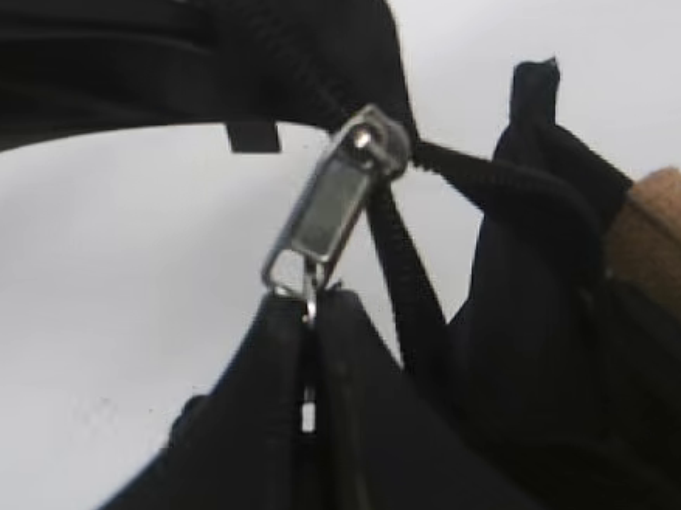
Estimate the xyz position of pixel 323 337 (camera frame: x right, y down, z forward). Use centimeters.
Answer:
(-0.2, 1.1, 10.3)

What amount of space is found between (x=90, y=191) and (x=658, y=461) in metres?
0.320

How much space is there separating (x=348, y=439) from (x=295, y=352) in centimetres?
2.0

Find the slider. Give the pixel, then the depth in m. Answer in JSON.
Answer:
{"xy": [309, 320], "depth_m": 0.107}

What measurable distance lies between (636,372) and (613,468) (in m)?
0.018

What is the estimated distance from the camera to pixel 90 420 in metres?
0.338

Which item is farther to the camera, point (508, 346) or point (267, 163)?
point (267, 163)

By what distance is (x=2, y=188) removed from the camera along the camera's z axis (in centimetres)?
40.0

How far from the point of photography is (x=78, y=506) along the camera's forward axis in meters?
0.324

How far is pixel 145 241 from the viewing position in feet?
1.224

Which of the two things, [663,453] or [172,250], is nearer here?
[663,453]

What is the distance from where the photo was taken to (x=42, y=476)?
0.331 m

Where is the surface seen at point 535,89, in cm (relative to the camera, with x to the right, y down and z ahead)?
(4.6, -3.9, 17.7)

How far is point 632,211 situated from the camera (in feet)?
0.554

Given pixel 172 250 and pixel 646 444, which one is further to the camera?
pixel 172 250

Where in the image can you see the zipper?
(335, 206)

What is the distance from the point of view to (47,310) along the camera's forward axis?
0.365 m

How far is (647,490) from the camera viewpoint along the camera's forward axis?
0.451ft
